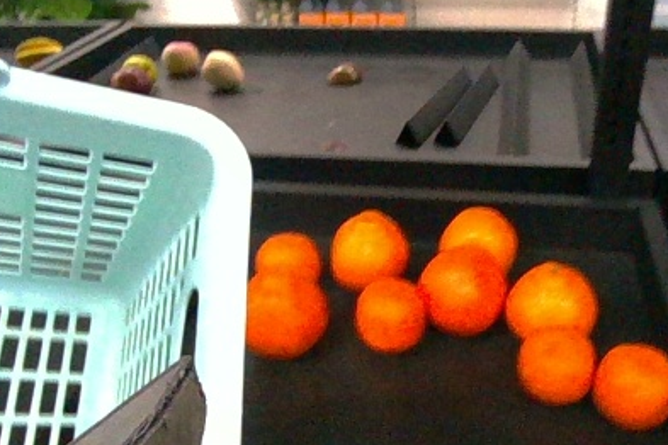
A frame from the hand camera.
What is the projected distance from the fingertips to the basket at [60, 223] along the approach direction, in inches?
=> About 9.8 in along the axis.
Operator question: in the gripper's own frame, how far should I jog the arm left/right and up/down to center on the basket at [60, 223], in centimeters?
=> It's 20.5 cm left and 11.8 cm down in the gripper's frame.
